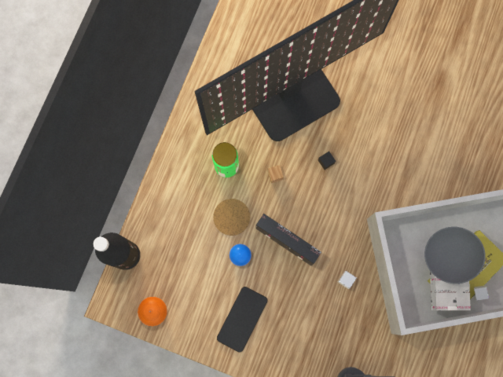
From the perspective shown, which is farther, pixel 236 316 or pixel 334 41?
pixel 236 316

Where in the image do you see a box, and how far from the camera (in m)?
(288, 239), 1.682 m

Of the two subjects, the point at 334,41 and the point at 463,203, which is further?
the point at 463,203

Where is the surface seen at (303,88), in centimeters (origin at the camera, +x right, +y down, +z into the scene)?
(14.2, -27.2, 182.8)

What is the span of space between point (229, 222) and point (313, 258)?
0.808ft

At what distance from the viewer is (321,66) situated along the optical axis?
1.68 metres

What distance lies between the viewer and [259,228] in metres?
1.72

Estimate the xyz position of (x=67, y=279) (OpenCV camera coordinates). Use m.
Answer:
(-0.667, 0.330, 2.451)

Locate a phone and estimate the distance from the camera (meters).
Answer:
(242, 319), 1.719 meters

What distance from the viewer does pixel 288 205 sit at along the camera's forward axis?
178.0 cm

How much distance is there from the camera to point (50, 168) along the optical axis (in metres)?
1.88

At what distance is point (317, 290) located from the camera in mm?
1740

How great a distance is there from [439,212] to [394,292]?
0.29 meters

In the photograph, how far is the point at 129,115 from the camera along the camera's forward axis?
242.9 centimetres

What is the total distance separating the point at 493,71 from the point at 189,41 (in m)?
1.35

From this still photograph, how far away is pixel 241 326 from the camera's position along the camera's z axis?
5.629ft

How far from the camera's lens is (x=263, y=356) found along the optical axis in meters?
1.71

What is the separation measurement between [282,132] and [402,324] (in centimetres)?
58.6
